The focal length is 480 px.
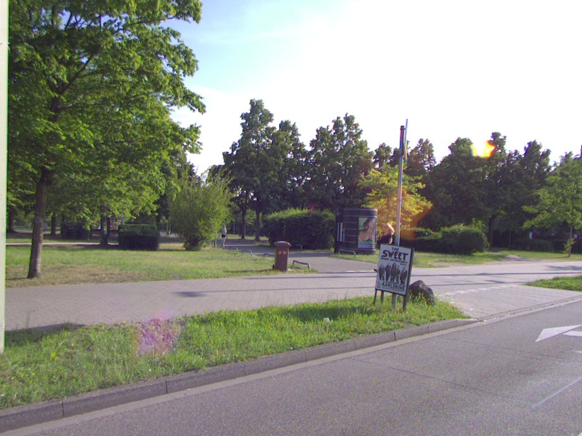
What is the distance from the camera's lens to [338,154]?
167 ft

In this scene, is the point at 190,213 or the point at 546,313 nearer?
the point at 546,313

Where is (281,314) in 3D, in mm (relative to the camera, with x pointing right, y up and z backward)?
(-162, -1466, -7545)

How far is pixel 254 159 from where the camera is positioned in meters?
47.0

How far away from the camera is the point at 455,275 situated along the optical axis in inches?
655

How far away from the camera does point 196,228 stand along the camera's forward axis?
27799 millimetres

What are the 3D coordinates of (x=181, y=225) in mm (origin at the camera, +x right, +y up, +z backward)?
(-6359, -418, -27458)

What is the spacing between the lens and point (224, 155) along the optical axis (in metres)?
48.5

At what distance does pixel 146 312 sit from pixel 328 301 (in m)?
3.64

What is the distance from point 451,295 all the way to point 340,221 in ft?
57.6

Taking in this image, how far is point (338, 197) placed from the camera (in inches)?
2023

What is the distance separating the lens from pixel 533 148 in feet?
197

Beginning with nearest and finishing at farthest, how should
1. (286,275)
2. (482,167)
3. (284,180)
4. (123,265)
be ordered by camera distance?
1. (286,275)
2. (123,265)
3. (284,180)
4. (482,167)

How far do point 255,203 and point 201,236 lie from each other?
20.2 metres

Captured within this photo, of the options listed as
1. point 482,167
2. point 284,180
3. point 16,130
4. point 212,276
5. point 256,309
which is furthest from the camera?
point 482,167

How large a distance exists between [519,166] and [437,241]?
23.2m

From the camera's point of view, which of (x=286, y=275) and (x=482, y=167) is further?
(x=482, y=167)

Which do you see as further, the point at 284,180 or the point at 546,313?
the point at 284,180

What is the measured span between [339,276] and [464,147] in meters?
46.6

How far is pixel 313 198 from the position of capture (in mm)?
52810

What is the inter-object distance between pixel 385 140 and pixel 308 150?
838cm

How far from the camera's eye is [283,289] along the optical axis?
10.8 meters

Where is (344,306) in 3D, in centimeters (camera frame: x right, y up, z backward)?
(97, -157, -891)
